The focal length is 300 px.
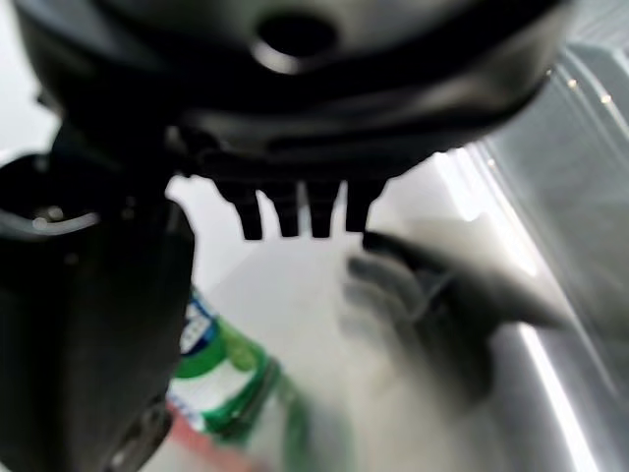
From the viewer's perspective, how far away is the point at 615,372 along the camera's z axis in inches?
2.96

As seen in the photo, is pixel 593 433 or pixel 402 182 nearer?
pixel 593 433

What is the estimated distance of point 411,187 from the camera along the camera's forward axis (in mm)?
183

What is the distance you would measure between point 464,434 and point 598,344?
4.5 cm

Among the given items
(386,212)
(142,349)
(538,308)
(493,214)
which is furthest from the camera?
(386,212)

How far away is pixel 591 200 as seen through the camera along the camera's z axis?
0.100 meters

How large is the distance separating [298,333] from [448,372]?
0.299ft

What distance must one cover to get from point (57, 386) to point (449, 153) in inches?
7.42

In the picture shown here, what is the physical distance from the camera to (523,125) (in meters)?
0.143

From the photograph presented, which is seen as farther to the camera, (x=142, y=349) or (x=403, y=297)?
(x=403, y=297)

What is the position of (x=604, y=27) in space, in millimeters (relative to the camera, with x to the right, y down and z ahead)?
(138, -103, 135)

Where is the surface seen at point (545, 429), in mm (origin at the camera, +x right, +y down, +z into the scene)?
(62, 49, 79)

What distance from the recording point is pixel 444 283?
11.4cm

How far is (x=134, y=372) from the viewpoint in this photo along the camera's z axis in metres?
0.069

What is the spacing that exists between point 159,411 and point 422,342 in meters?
0.125

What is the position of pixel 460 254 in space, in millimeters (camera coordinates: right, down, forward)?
(57, 3, 116)

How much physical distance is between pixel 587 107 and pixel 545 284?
8.2 cm

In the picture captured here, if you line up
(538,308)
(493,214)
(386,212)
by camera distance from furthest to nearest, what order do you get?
(386,212)
(493,214)
(538,308)

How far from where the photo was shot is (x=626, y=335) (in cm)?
7.7

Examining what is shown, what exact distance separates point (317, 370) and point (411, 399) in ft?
0.176

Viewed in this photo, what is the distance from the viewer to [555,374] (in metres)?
0.083

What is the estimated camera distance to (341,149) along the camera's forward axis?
2.49 inches

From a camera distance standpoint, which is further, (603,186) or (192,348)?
(192,348)
